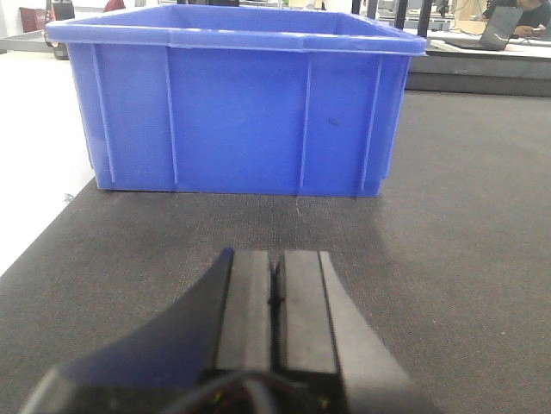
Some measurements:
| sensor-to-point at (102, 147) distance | 439 mm |
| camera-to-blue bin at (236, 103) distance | 421 mm |
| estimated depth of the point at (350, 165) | 456 mm |
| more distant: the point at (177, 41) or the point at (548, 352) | the point at (177, 41) |
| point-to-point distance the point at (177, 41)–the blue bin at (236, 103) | 79 mm |
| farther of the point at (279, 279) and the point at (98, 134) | the point at (98, 134) |
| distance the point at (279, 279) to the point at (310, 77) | 339 mm |
